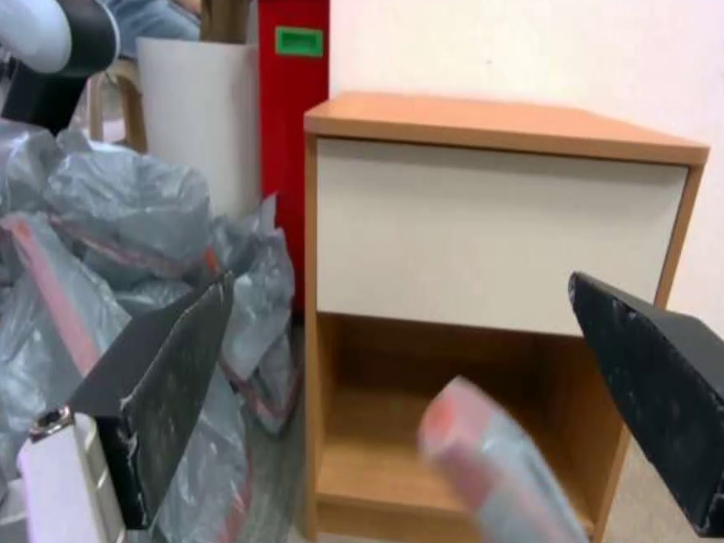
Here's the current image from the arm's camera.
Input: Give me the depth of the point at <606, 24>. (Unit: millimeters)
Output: Somewhere near 650 mm.
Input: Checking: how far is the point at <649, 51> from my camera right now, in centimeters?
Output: I'd say 65.5 cm.
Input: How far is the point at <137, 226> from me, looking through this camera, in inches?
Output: Its depth is about 26.7 in.
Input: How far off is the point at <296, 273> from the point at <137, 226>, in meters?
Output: 0.323 m or so.
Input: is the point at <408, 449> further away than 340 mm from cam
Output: Yes
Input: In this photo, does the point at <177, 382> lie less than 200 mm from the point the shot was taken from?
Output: Yes
